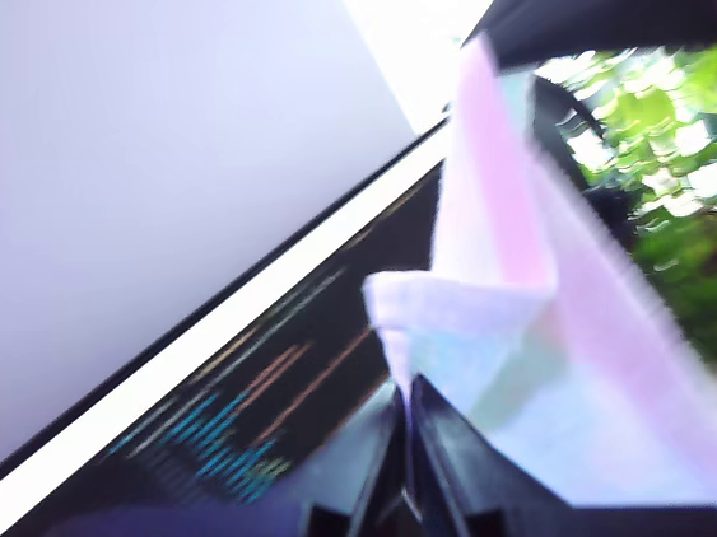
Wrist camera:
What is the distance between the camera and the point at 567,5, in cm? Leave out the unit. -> 16.5
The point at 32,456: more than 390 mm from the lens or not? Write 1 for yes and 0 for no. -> 0
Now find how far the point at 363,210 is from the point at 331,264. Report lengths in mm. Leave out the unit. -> 49
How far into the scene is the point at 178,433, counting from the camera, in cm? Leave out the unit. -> 31.2
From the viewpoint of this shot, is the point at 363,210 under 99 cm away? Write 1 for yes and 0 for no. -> 1
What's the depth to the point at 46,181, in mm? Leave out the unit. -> 339
